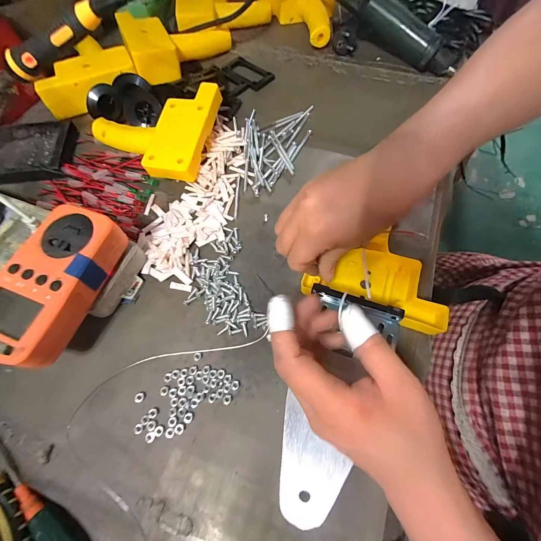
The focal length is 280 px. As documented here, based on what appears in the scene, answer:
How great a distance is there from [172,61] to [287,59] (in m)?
0.177

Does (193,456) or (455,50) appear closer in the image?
(193,456)

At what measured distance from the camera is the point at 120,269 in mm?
256

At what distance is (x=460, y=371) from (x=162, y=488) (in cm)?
28.4

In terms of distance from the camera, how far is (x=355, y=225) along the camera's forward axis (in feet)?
0.633

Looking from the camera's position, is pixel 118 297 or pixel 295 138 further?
pixel 295 138

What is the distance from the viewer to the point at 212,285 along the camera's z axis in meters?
0.274

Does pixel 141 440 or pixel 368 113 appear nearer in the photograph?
pixel 141 440

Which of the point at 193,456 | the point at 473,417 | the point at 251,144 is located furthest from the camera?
the point at 251,144

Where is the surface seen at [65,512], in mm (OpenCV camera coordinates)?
(-149, 177, 203)

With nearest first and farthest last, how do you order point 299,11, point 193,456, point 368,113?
1. point 193,456
2. point 368,113
3. point 299,11

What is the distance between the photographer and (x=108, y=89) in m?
0.365

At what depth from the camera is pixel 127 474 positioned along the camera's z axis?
21.5 cm

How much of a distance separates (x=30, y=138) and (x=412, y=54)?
0.545 meters

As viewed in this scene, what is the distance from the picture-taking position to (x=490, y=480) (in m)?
0.247

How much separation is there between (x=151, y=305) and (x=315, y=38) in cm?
47.1

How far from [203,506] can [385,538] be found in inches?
5.21

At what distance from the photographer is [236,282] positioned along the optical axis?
0.278 m

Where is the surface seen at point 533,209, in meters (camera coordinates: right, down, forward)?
(1.130, -0.261, 1.193)

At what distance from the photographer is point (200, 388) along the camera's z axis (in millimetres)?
237

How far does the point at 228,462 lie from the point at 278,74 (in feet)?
1.631

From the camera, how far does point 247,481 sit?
20.8 centimetres

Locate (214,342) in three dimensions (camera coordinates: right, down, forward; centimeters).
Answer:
(-5.2, 6.6, 25.5)
